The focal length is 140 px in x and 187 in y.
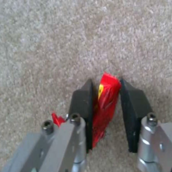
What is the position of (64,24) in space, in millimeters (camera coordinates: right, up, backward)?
(-22, 49, -145)

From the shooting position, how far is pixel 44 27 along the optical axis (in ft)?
0.484

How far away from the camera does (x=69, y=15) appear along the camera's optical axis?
144mm

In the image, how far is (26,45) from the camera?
152 millimetres

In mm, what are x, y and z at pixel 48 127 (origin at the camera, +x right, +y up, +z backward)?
(-24, -20, -86)

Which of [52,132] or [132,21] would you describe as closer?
[52,132]

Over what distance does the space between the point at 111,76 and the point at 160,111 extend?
0.058 m

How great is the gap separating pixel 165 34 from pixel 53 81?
12.4 cm

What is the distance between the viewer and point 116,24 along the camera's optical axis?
14.1 centimetres

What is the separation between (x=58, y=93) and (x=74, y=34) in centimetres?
5.1

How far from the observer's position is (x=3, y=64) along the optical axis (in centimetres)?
15.5

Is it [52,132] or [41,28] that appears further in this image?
[41,28]

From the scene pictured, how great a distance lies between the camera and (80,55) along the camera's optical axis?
0.482ft

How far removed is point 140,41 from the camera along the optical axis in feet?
0.456

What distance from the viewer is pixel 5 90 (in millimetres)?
157

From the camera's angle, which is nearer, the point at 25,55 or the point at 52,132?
the point at 52,132

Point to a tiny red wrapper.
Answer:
(104, 105)

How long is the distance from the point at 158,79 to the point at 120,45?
0.048 meters
